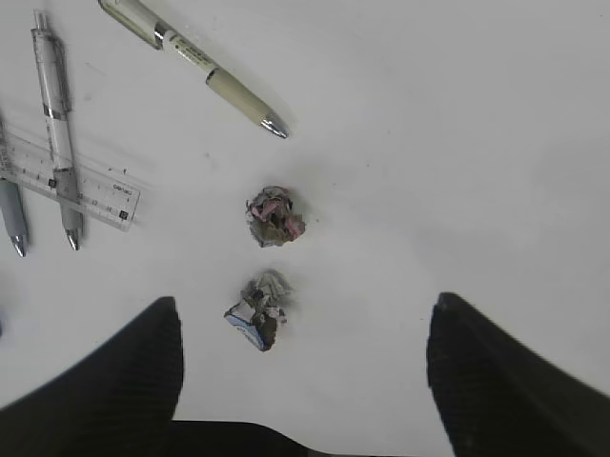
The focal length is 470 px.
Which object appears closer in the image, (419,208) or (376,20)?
(376,20)

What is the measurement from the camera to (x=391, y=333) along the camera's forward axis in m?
0.300

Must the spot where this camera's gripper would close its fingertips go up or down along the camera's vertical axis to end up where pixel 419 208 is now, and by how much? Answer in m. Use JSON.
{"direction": "up", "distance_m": 0.027}

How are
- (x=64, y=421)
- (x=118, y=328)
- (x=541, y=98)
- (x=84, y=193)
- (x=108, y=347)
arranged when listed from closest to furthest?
1. (x=64, y=421)
2. (x=108, y=347)
3. (x=541, y=98)
4. (x=84, y=193)
5. (x=118, y=328)

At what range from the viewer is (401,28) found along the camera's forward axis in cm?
25.3

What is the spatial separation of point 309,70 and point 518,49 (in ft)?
0.363

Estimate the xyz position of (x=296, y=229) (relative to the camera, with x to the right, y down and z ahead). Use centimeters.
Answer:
(-0.6, 1.1, 26.1)

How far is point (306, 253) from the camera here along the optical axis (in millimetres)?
296

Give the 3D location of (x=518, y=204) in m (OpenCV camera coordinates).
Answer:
(0.120, -0.004, 0.266)

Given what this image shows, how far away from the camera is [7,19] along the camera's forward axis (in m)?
0.288

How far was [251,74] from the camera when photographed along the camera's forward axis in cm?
27.2

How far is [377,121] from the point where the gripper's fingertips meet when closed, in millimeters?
170

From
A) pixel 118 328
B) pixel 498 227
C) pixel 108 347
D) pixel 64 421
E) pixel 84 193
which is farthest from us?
pixel 118 328

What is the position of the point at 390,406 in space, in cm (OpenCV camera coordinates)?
(5.6, 13.0, 31.4)

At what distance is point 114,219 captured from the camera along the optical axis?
1.010 feet

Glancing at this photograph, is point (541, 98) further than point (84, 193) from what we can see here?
No

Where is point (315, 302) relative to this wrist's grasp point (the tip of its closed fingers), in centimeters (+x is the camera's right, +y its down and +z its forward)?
(0.7, 3.4, 18.2)

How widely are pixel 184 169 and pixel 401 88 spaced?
14.1 cm

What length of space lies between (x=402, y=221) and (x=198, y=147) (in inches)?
5.22

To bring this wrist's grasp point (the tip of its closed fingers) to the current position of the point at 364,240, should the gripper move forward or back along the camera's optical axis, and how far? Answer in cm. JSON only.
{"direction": "forward", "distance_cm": 16.6}

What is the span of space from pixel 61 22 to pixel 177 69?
77mm

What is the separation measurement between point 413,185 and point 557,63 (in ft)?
0.315

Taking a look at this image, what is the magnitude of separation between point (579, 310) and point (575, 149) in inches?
3.76

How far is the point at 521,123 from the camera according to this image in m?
0.255

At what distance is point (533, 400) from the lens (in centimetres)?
7.3

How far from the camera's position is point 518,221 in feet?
0.883

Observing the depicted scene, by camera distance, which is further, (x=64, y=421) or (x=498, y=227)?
(x=498, y=227)
